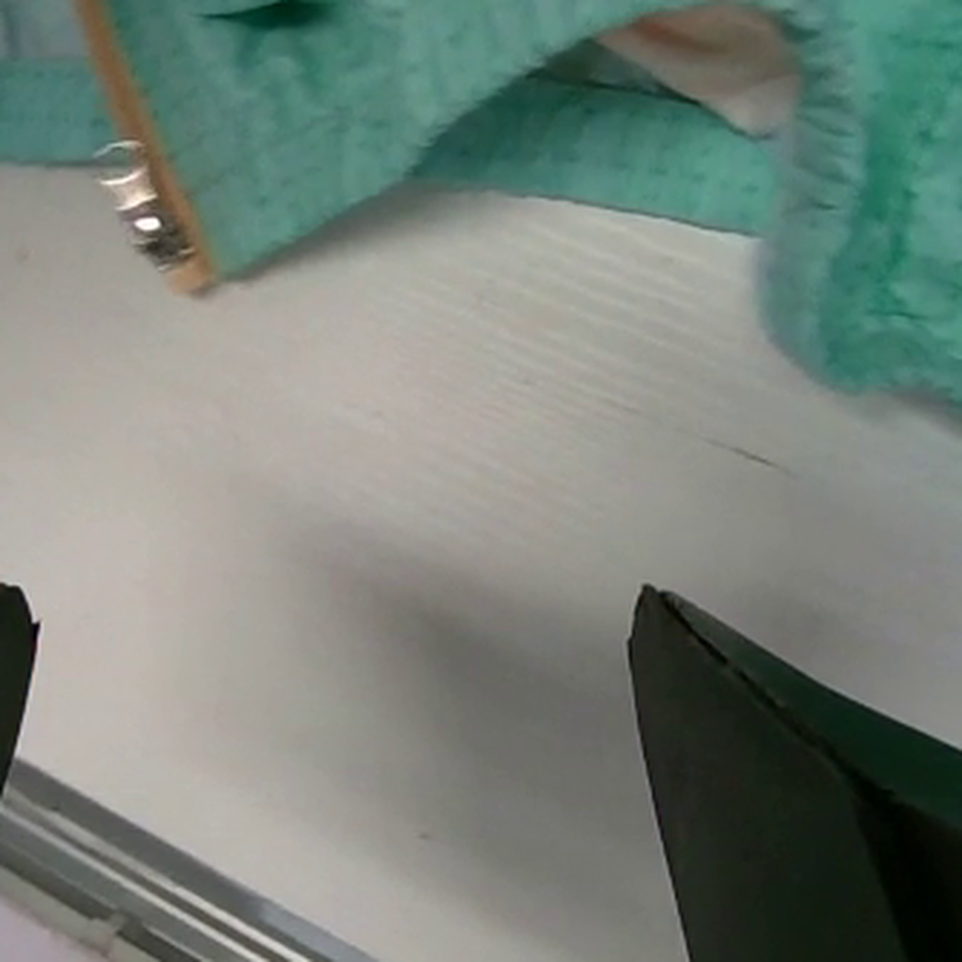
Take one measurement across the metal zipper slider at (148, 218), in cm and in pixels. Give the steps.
Real size ≈ 3.0 cm
Edge pixels: (112, 145), (173, 268)
Size in pixels = sqrt((173 - 112)^2 + (268 - 145)^2) = 137 px
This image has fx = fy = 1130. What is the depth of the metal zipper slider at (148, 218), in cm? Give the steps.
Depth = focal length * real size / size in pixels = 1130 * 3.0 / 137 = 24.7 cm
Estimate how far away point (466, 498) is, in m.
0.240
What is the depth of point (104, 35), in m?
0.226
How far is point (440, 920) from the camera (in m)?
0.271
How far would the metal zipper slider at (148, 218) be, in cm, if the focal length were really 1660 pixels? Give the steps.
Depth = focal length * real size / size in pixels = 1660 * 3.0 / 137 = 36.4 cm
